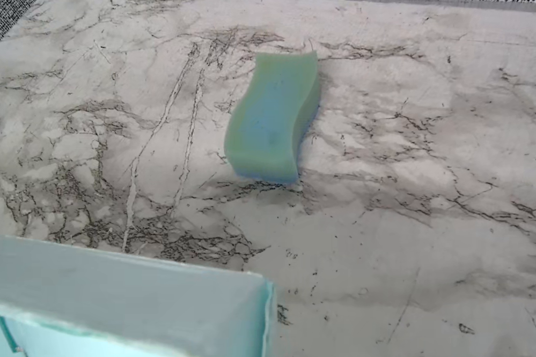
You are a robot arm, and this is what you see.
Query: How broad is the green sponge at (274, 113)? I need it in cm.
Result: ~6.2 cm
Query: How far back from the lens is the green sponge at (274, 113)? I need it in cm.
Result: ~29.7 cm
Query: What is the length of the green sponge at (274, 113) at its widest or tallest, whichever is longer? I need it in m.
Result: ~0.111 m
